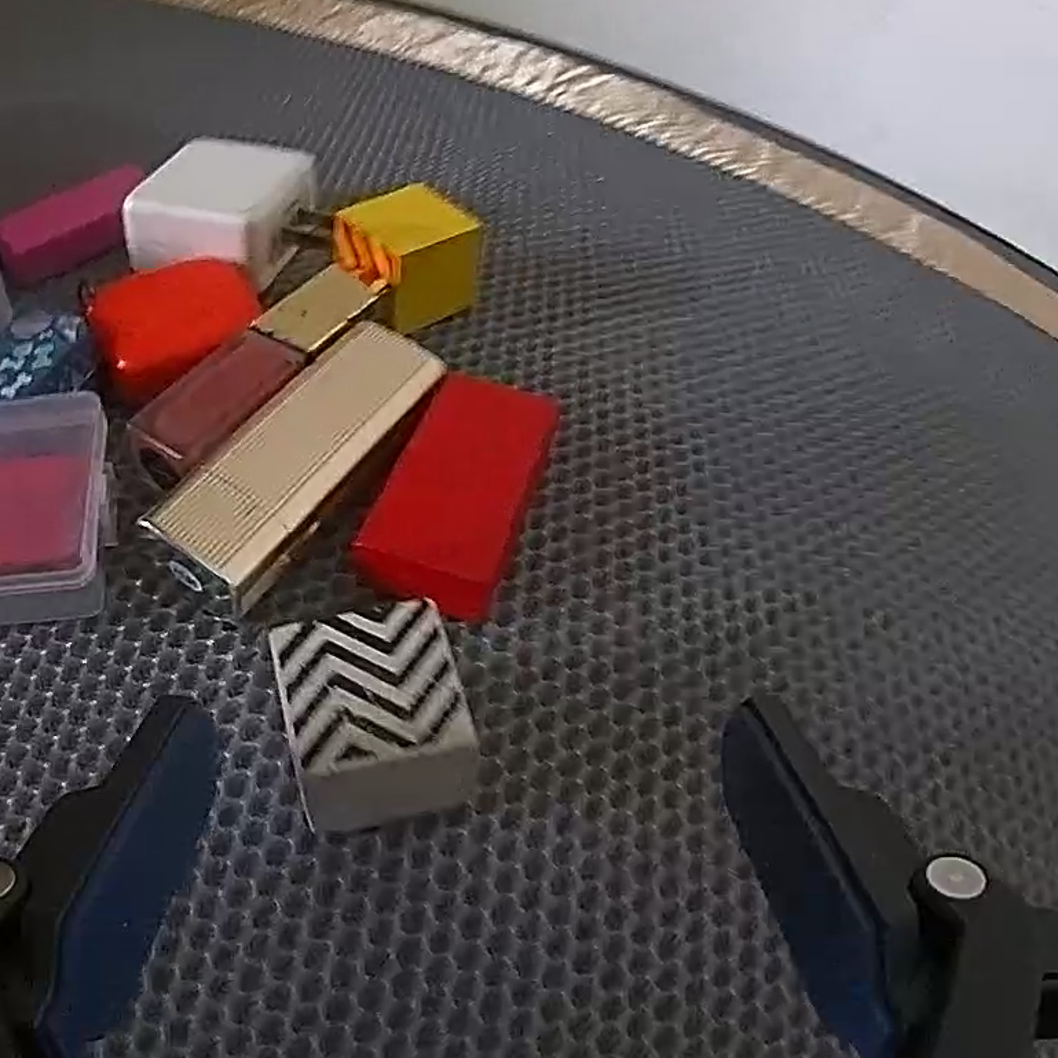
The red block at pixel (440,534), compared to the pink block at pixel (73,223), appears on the right side in the image.
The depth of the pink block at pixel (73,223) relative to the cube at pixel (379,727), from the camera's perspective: farther.
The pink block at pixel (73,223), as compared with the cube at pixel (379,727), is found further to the left in the image.
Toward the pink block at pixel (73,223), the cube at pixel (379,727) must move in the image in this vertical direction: up.
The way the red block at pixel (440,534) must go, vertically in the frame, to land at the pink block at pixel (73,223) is up.
